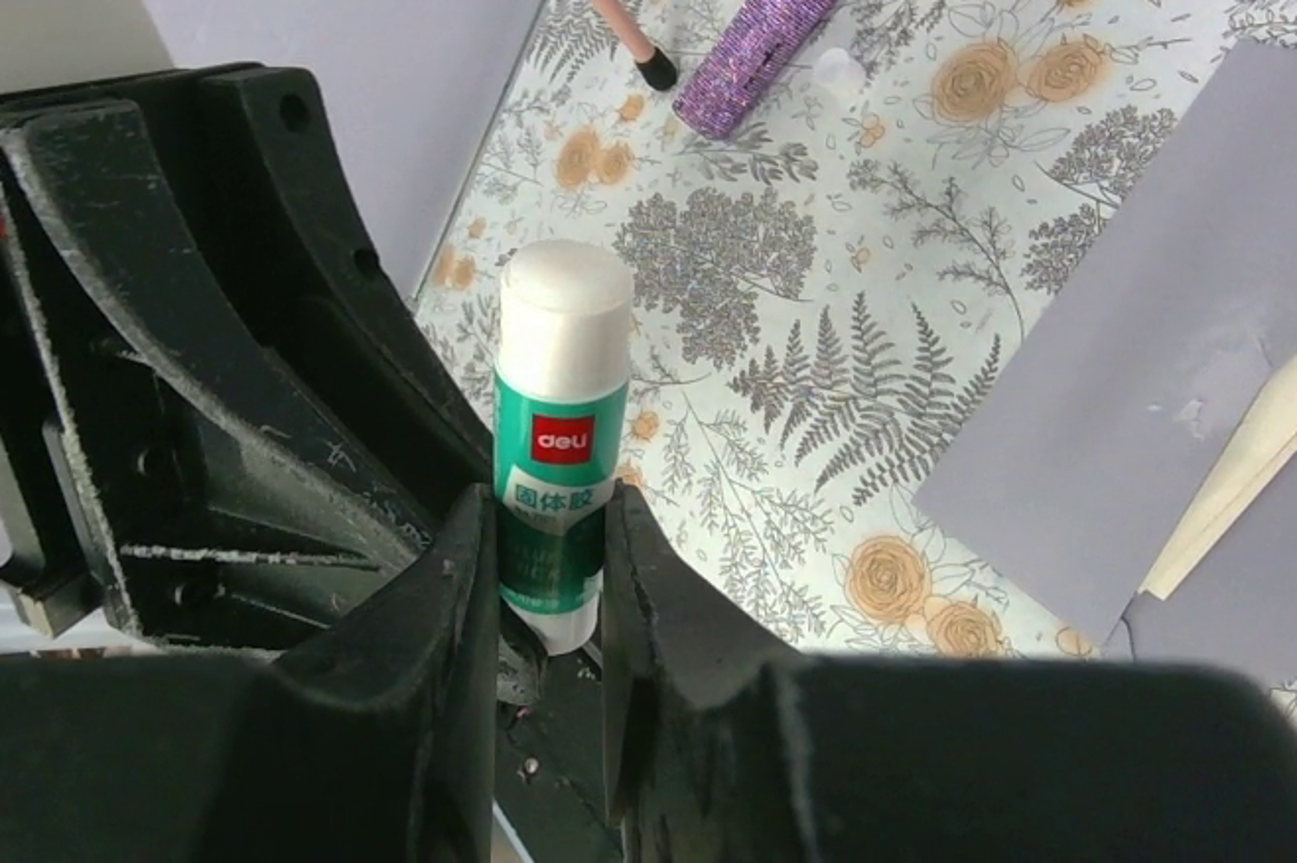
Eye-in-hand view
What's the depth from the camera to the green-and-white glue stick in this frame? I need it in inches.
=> 4.3 inches.
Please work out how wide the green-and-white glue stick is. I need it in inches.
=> 0.7 inches.
